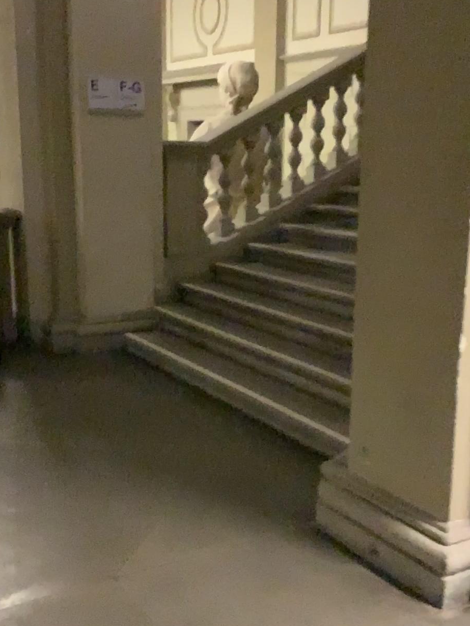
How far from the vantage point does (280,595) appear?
2.77 metres

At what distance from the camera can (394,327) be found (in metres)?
2.94

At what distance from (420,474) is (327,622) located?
0.61 meters

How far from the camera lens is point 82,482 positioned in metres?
3.70

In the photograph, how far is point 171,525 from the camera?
3.29m

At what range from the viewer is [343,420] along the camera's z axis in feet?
13.8

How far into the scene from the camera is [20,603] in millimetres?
2697

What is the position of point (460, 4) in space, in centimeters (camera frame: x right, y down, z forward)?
(68, -93, 255)

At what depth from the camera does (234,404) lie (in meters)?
4.63

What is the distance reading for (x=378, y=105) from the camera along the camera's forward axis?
2.86 m

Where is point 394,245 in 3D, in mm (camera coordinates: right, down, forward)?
(553, -234, 2901)

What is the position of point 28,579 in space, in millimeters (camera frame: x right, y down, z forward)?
(-714, 924, 2848)

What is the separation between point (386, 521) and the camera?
2.93 m
